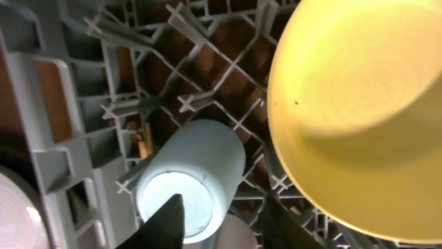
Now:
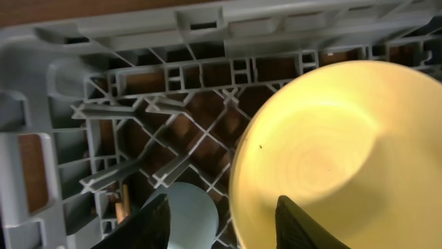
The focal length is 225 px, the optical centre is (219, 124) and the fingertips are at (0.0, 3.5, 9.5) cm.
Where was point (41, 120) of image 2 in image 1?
[56, 44]
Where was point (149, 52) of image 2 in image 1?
out of view
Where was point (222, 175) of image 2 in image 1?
[250, 112]
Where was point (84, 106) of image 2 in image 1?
[99, 18]
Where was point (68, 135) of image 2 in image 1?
[86, 69]
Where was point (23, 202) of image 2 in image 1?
[46, 128]
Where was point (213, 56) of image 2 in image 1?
out of view
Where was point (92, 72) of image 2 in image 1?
[106, 1]
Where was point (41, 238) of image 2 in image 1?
[69, 168]
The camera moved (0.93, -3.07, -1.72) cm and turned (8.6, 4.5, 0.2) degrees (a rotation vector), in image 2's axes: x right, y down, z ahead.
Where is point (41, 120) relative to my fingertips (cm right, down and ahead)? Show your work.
Match in image 1: (56, 44)
Lens distortion: small
Without the rotation = (56, 44) rotated by (-8.6, -4.5, -0.2) degrees = (35, 77)
Parallax in y = 77 - 120 = -43 px
Pixels from centre = 77 - 124 = -47 px
Depth = (focal length × move down - pixels from centre × move ahead) / parallax = (225 × (-3.07) - (-47) × (-1.72)) / (-43) = (-690.75 - 80.84) / (-43) = -771.59 / (-43) = 17.9 cm
Right of the camera ≈ -14.3 cm
Down from the camera ≈ -0.3 cm
From the fingertips = (right, down, depth) - fingertips = (-14.3, -0.3, 17.9) - (0.0, 3.5, 9.5) = (-14.3, -3.8, 8.4) cm
Would the fingertips close on that exact spot? no
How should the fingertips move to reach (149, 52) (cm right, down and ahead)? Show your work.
Match in image 1: out of view, so can't triangulate
Depth by eye ≈ 22.0 cm
Right of the camera = (x - centre x) × depth / focal length = (149 - 219) × 22.0 / 225 = -6.8 cm
Down from the camera = (y - centre y) × depth / focal length = (52 - 124) × 22.0 / 225 = -7.0 cm
From the fingertips = (right, down, depth) - fingertips = (-6.8, -7.0, 22.0) - (0.0, 3.5, 9.5) = (-6.8, -10.5, 12.5) cm
Would the fingertips close on that exact spot? no
